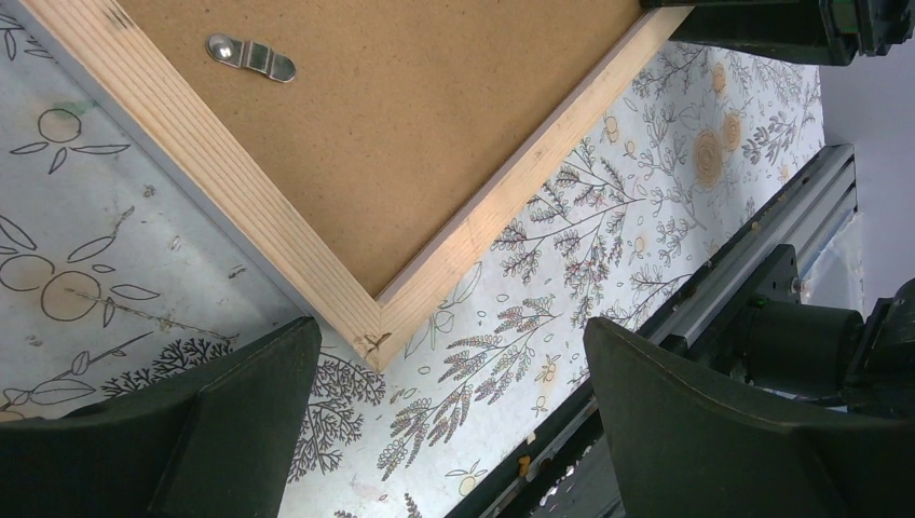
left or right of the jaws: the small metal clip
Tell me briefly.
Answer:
Left, no doubt.
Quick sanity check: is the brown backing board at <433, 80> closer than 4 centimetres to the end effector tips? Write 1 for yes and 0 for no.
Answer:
0
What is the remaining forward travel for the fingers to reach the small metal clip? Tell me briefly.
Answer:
That'd be 4.9 centimetres.
